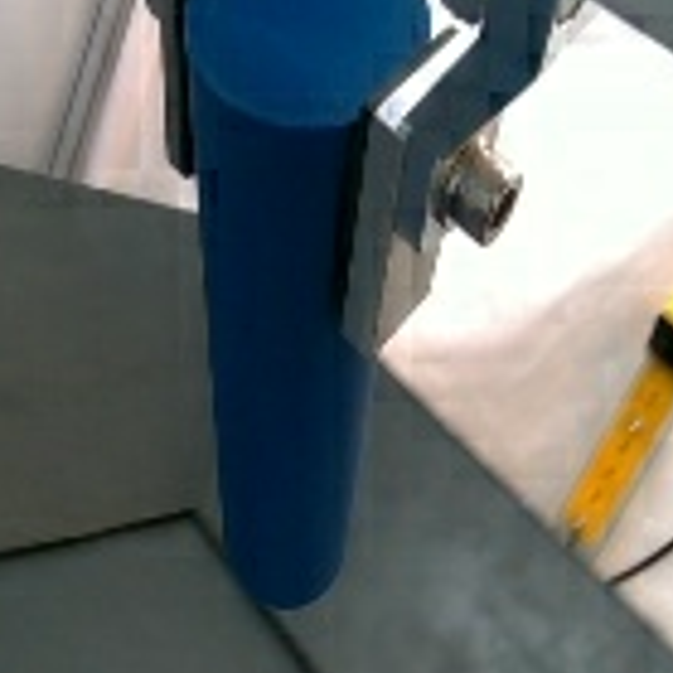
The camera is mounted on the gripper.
<question>Nearer to camera: the point at column 268, row 549, or the point at column 21, row 36?</question>
<answer>the point at column 268, row 549</answer>
<question>What depth does the camera see the point at column 670, row 433 at?</question>
<answer>69.9 cm</answer>
<question>I want to know how far the point at column 79, row 467 is from the camera.</question>
<answer>55.4 cm</answer>
